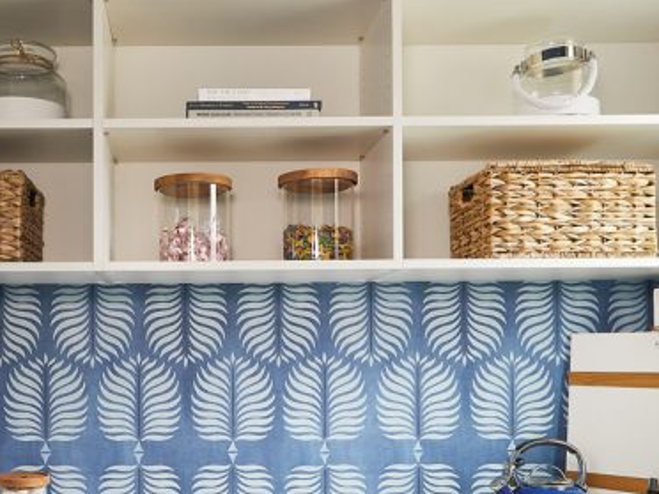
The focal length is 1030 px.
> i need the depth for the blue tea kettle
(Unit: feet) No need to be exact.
around 6 ft
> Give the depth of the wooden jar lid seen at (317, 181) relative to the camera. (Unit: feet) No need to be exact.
around 6 ft
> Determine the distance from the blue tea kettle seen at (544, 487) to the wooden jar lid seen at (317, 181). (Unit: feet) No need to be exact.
around 2 ft
